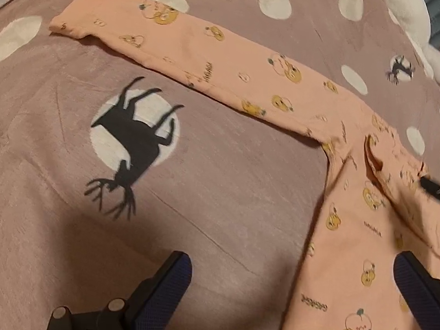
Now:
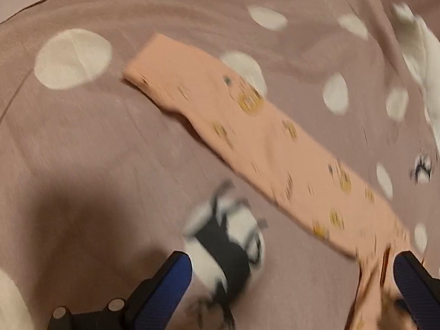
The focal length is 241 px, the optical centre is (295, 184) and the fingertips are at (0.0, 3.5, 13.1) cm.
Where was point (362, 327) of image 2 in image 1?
[338, 223]
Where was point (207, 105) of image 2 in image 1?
[120, 27]
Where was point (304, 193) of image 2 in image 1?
[232, 79]
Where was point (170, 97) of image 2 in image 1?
[84, 28]
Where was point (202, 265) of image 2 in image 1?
[106, 147]
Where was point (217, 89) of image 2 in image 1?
[132, 15]
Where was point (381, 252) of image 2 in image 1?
[357, 142]
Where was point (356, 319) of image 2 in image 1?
[325, 212]
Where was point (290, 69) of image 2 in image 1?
out of view
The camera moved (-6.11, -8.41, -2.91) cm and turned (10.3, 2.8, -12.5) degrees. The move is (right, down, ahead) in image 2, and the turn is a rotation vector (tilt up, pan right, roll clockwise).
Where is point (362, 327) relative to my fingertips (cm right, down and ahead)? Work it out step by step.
Same point in image 1: (338, 223)
Lens distortion: too large to triangulate
Depth by eye: about 23.2 cm
Right of the camera: about 7.6 cm
Down from the camera: about 16.2 cm
Offset = (right, down, depth) - fingertips = (7.6, 16.2, 23.2) - (0.0, 3.5, 13.1) = (7.6, 12.7, 10.1) cm
Would the fingertips close on that exact spot? no
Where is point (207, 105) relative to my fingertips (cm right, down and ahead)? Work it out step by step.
Same point in image 1: (120, 27)
Lens distortion: too large to triangulate
Depth by eye: about 19.7 cm
Right of the camera: about -7.9 cm
Down from the camera: about -7.1 cm
Offset = (right, down, depth) - fingertips = (-7.9, -7.1, 19.7) - (0.0, 3.5, 13.1) = (-7.9, -10.6, 6.6) cm
Would the fingertips close on that exact spot? no
